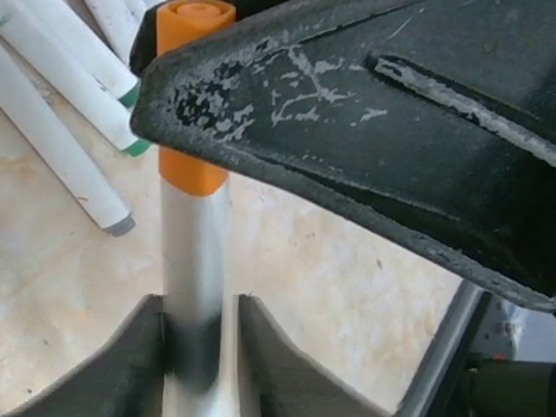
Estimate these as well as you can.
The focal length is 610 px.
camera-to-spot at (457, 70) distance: 98mm
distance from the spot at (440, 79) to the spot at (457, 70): 3mm
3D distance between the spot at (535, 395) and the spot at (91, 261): 335mm
